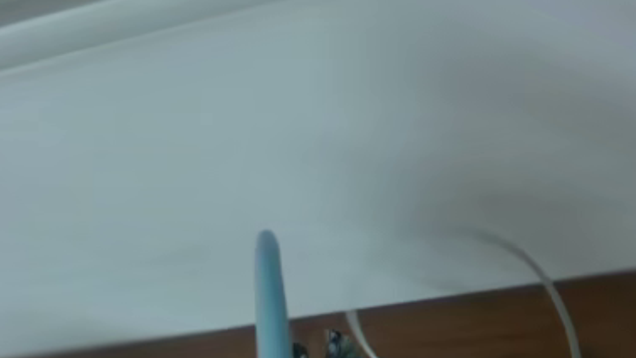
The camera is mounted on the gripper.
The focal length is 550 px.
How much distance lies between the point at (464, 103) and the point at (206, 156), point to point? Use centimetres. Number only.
17.5
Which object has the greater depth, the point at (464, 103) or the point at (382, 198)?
point at (382, 198)
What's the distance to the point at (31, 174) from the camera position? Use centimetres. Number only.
37.2
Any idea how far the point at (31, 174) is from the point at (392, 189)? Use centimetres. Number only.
25.8
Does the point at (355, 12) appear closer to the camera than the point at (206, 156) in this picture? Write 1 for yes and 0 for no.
1
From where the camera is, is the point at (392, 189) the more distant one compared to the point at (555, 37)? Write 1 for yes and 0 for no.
1
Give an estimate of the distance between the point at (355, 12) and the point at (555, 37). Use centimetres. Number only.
12.2
